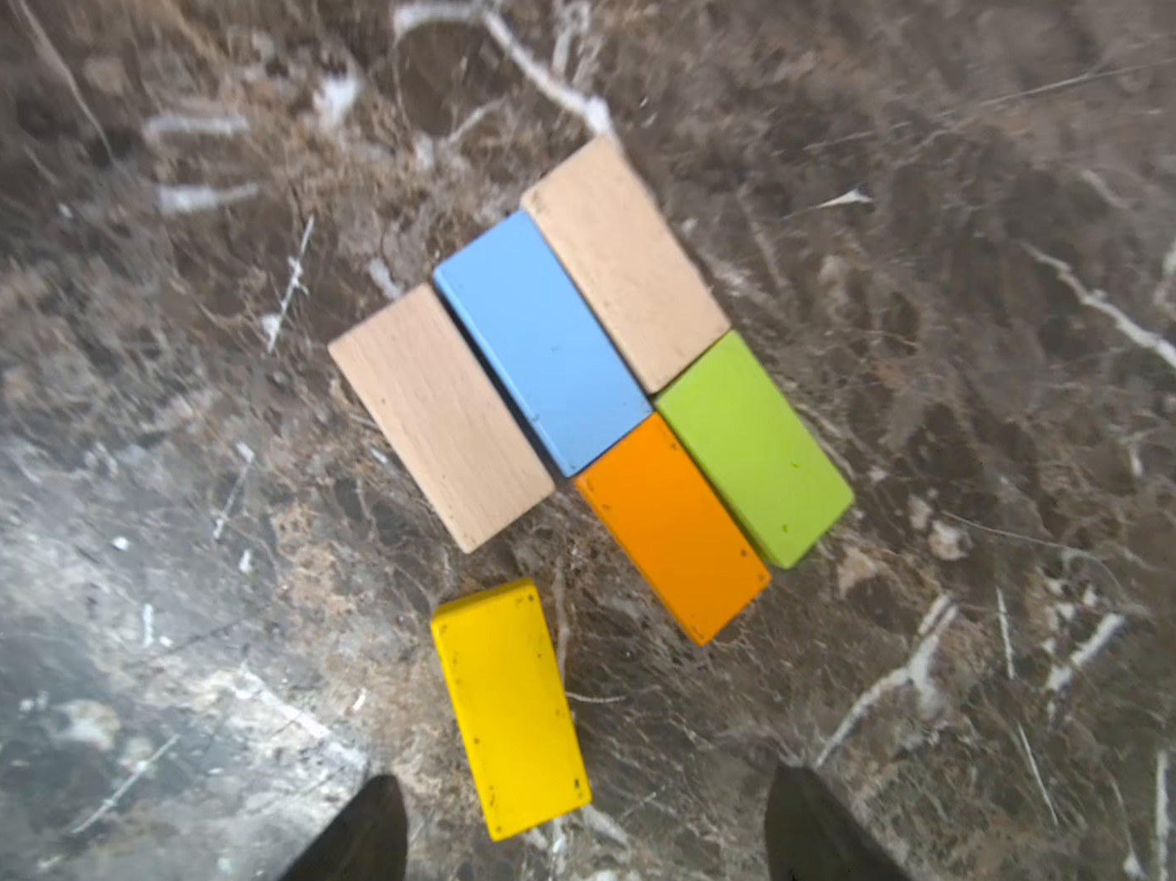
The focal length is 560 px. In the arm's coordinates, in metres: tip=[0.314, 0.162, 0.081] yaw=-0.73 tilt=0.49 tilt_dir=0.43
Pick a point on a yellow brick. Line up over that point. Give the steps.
Yellow brick: pixel (508, 709)
Where the gripper would land: (548, 677)
Error right in the image ≈ -0.011 m
Error up in the image ≈ -0.007 m
Image right, in the arm's axes = (cos(yaw), sin(yaw)) = (cos(-0.73), sin(-0.73)) = (0.745, -0.667)
Image up, in the arm's axes = (-sin(yaw), cos(yaw)) = (0.667, 0.745)
Move = error right * image right + error up * image up = -0.011 * (0.745, -0.667) + (-0.007) * (0.667, 0.745) = (-0.013, 0.002) m
New position = tip + move = (0.314, 0.162) + (-0.013, 0.002) = (0.301, 0.164) m
Length of the move = sqrt((-0.013)^2 + 0.002^2) = 0.013 m
Already lined up (within 0.02 m)? 0.013 < 0.02, so yes
